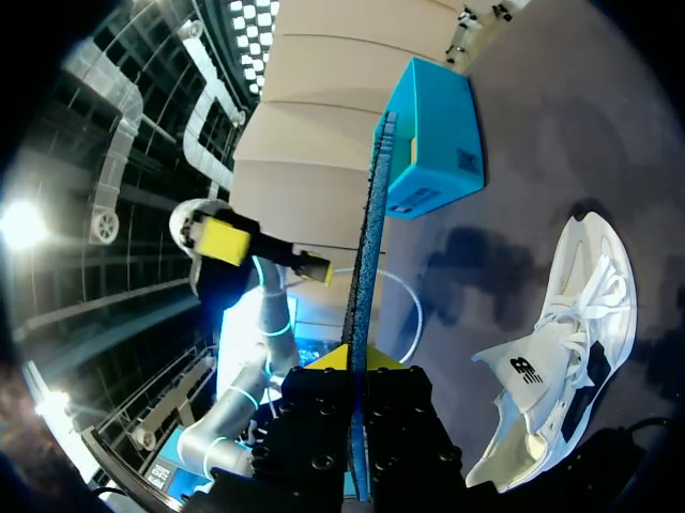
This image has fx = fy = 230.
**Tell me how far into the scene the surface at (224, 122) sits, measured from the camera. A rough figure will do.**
16 feet

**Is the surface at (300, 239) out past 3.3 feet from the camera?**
yes

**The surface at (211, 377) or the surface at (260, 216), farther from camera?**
the surface at (211, 377)

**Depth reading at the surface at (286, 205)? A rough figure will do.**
6 feet

